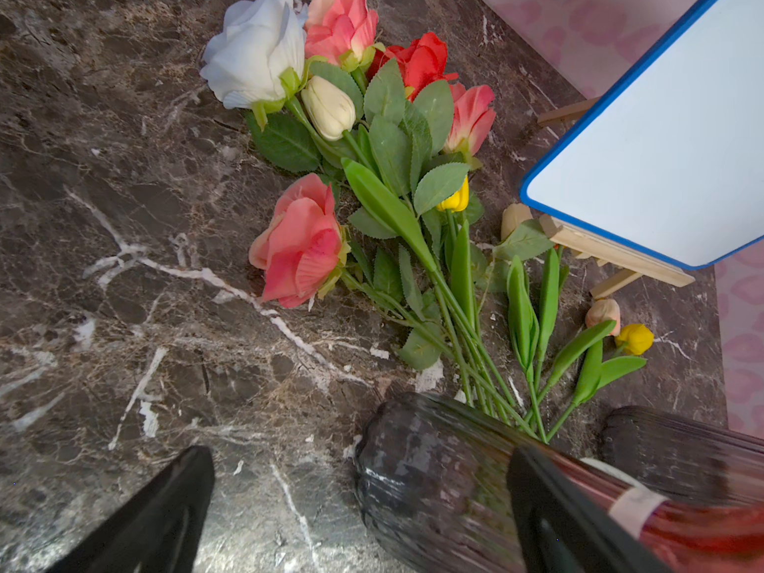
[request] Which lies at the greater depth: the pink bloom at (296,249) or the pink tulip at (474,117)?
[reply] The pink tulip.
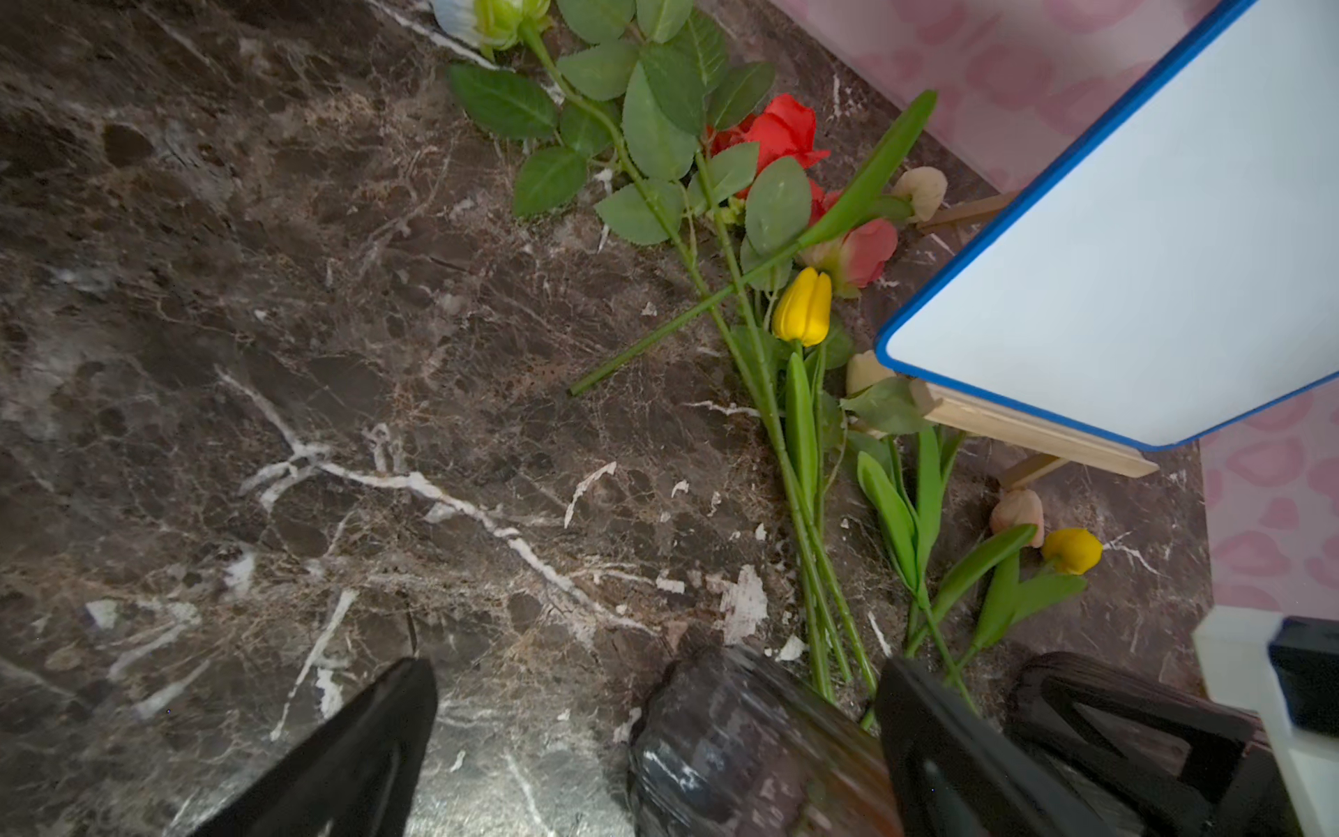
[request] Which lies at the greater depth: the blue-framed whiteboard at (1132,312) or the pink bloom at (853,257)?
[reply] The pink bloom.
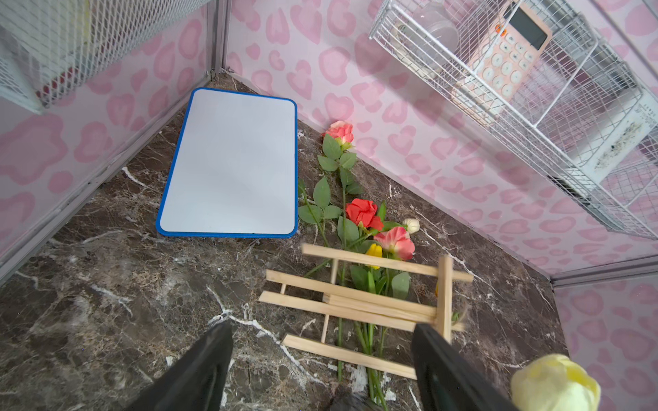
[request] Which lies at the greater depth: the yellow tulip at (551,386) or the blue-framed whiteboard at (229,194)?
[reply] The blue-framed whiteboard.
